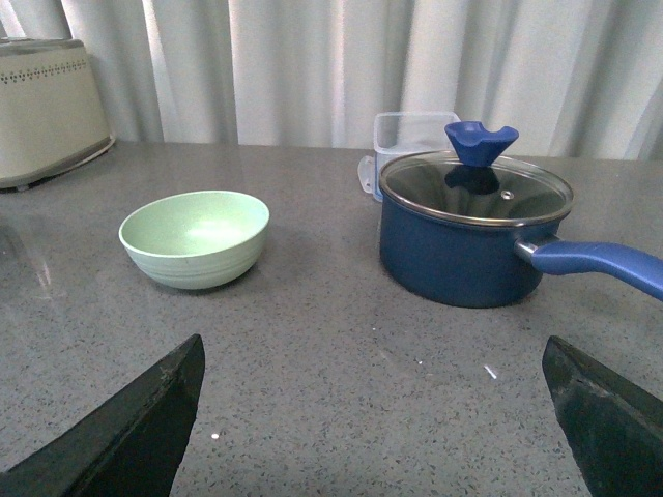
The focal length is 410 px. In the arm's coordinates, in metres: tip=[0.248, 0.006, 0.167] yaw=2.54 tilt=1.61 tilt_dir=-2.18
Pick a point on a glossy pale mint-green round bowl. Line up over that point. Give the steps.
Glossy pale mint-green round bowl: pixel (195, 238)
Going straight down, the gripper lands: below the picture
Error right in the picture ~ -0.156 m
Error up in the picture ~ 0.316 m
Picture right, in the arm's axes = (cos(yaw), sin(yaw)) = (cos(2.54), sin(2.54)) = (-0.824, 0.566)
Picture up, in the arm's axes = (-sin(yaw), cos(yaw)) = (-0.566, -0.824)
Move = error right * picture right + error up * picture up = -0.156 * (-0.824, 0.566) + 0.316 * (-0.566, -0.824) = (-0.050, -0.349) m
Goal = tip + move = (0.248, 0.006) + (-0.050, -0.349) = (0.198, -0.343) m
Distance to move = sqrt((-0.050)**2 + (-0.349)**2) = 0.353 m
Lined up before moving (within 0.02 m)? 0.353 >= 0.02, so no
